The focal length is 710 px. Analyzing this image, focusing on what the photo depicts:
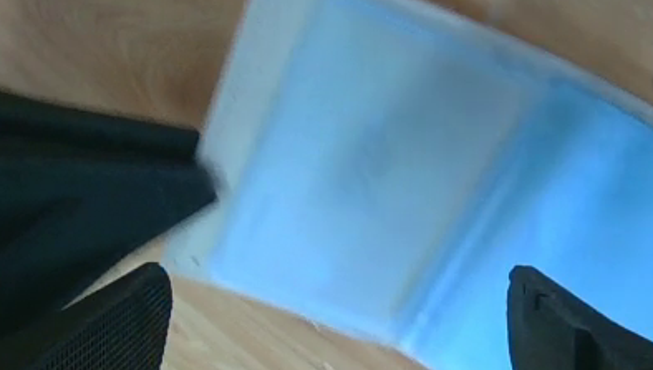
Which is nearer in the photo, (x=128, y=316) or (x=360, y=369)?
(x=128, y=316)

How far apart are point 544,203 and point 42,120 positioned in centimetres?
12.8

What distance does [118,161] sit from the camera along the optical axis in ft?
0.571

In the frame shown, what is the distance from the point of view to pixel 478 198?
0.195 metres

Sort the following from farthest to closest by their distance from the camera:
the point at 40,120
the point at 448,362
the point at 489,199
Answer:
the point at 448,362 > the point at 489,199 > the point at 40,120

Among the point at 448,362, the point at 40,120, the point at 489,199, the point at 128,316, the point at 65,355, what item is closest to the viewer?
the point at 65,355

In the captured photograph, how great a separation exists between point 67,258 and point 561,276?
13.0cm

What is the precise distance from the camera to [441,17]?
0.185 meters

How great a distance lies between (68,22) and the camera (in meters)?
0.229

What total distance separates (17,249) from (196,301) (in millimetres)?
91

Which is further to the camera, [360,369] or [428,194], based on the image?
[360,369]

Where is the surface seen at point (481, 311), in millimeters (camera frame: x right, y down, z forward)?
(47, 38, 211)

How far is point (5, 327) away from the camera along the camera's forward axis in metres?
0.179

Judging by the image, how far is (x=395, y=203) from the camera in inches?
7.95

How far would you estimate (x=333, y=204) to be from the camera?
8.19 inches

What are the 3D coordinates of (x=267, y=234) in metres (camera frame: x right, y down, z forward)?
(-0.018, 0.015, 0.219)

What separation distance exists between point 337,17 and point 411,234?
65mm

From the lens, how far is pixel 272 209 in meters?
0.214

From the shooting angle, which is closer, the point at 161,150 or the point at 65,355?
the point at 65,355

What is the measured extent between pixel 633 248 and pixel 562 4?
0.067 m

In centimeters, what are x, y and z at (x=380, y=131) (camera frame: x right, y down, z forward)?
(1.5, -1.4, 19.5)

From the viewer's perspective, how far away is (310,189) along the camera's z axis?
208 mm

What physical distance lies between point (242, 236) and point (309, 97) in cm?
5.1
